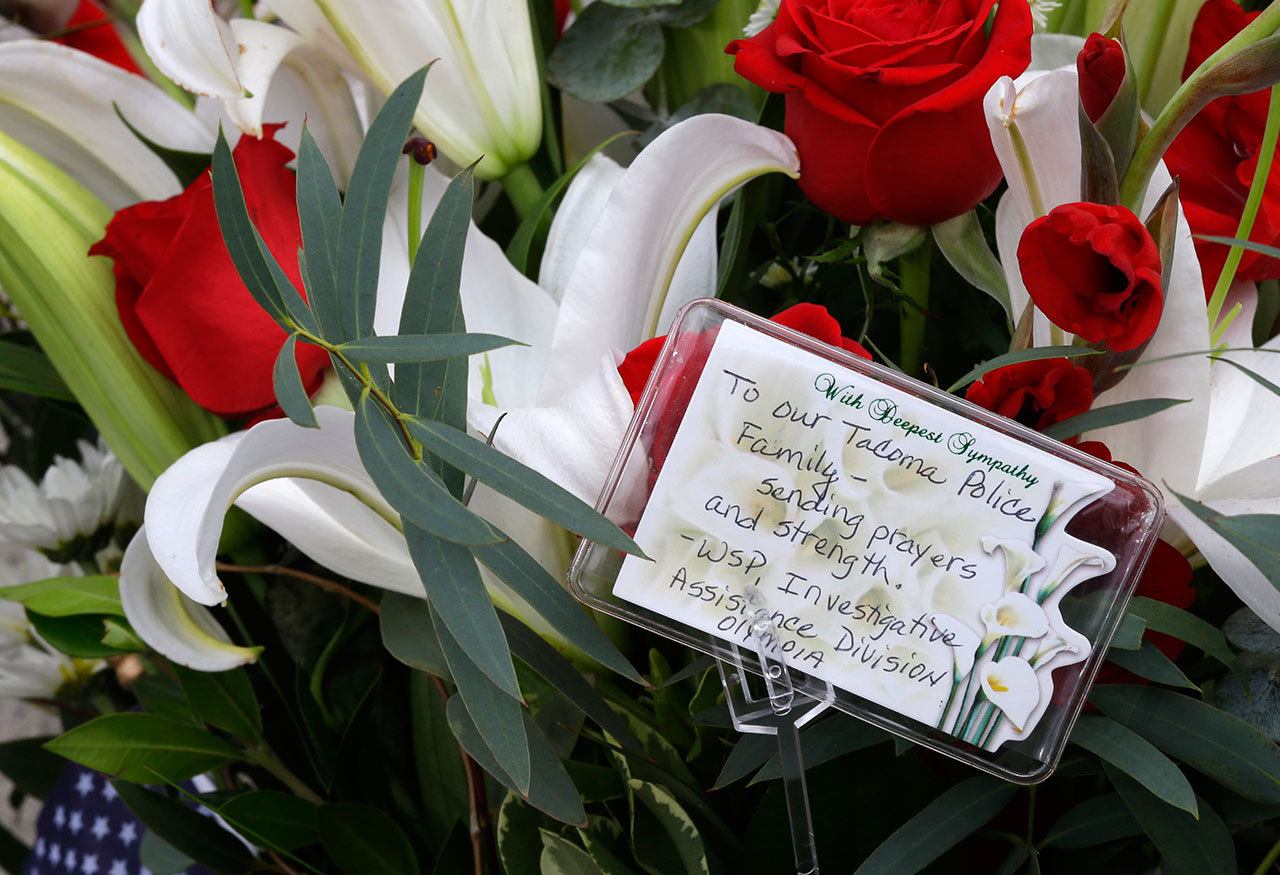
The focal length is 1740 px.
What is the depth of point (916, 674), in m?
0.344
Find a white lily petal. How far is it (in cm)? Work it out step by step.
Position in the image: (652, 237)
Edge pixels: (542, 398), (739, 119)
Span in pixels = √((739 − 542)² + (398 − 119)²) = 342 px
Physical span ≈ 7.5 cm
Distance = focal length × physical span / span in pixels = 1740 × 7.5 / 342 = 38.2 cm
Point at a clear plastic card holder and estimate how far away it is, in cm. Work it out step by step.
Position in the image: (867, 540)
Edge pixels: (626, 438), (1107, 642)
Span in pixels = √((1107 − 626)² + (642 − 438)²) = 522 px
Physical span ≈ 10.2 cm
Distance = focal length × physical span / span in pixels = 1740 × 10.2 / 522 = 34.0 cm
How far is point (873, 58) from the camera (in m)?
0.371
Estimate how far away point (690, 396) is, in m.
0.339
